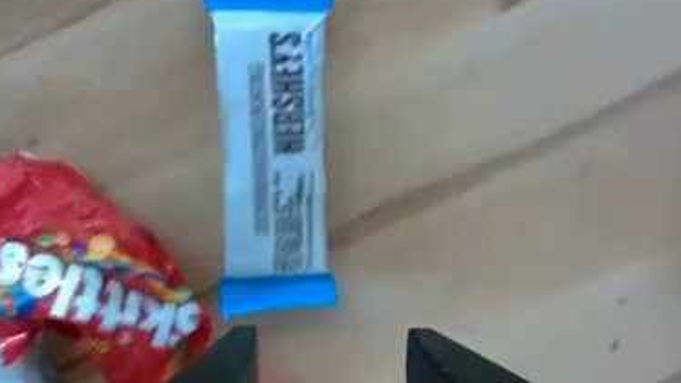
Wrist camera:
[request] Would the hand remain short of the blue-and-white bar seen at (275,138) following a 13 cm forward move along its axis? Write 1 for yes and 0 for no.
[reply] 0
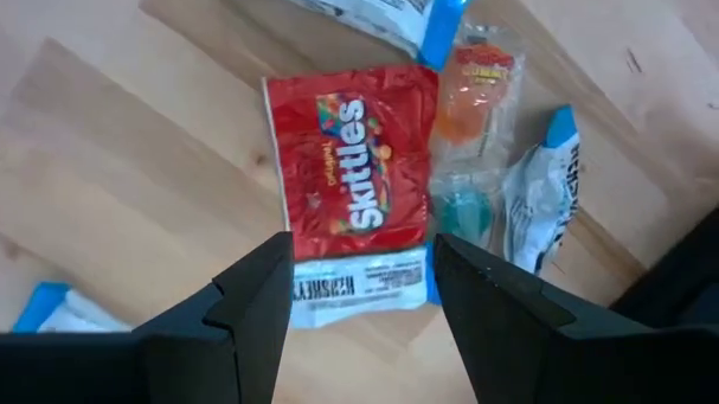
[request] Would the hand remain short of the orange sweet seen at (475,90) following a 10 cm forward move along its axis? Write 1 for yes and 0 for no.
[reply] 0
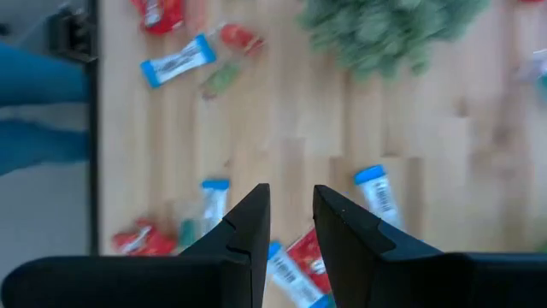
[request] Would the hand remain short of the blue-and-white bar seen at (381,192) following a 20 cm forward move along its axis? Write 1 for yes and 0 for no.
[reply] 0
